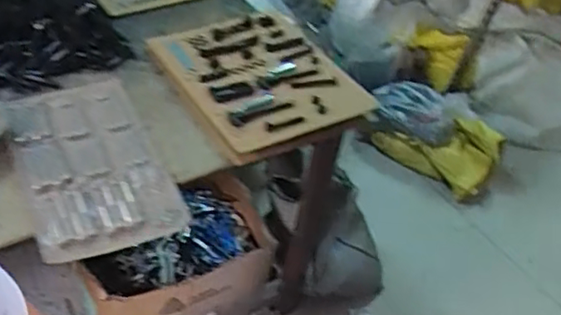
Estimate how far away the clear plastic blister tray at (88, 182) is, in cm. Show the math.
Edge pixels: (75, 86), (120, 249)
True span: about 27.9 cm
Apparent span = sqrt((120 - 75)^2 + (249 - 86)^2) = 169 px
Focal length: about 610 px
Distance = focal length * true span / apparent span = 610 * 27.9 / 169 = 100.7 cm
